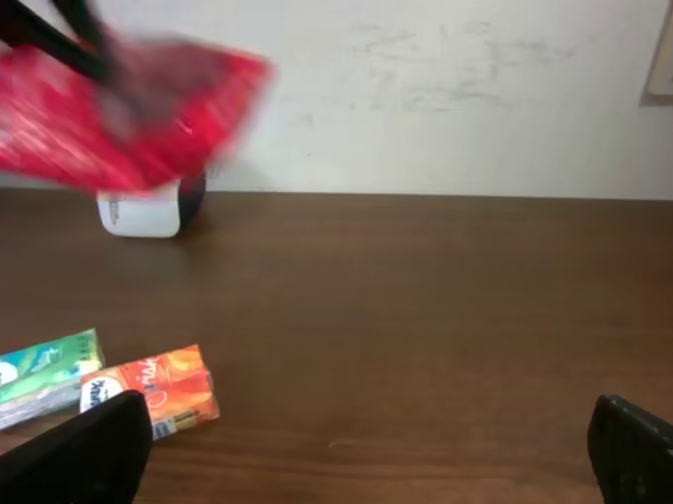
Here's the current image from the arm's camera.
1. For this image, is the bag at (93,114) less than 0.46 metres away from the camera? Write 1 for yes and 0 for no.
1
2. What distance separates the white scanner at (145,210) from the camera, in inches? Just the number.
20.0
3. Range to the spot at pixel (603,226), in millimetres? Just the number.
532
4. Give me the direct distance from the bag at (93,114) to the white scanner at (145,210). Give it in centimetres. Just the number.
31.0
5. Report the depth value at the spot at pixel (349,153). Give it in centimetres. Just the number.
60.7
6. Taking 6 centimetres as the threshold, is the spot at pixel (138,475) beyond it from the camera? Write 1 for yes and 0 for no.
1
